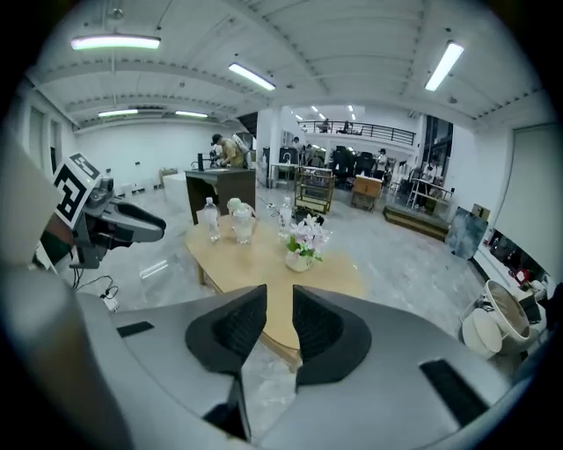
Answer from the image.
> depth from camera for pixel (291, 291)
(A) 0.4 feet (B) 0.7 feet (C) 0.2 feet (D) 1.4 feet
(D) 1.4 feet
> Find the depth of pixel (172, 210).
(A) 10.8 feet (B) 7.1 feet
(B) 7.1 feet
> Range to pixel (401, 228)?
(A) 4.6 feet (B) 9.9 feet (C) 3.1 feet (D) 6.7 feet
(D) 6.7 feet
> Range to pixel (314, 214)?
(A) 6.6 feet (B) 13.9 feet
(A) 6.6 feet
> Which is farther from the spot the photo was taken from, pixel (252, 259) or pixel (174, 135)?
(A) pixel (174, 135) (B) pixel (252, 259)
(A) pixel (174, 135)
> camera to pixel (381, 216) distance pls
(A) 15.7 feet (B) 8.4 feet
(B) 8.4 feet
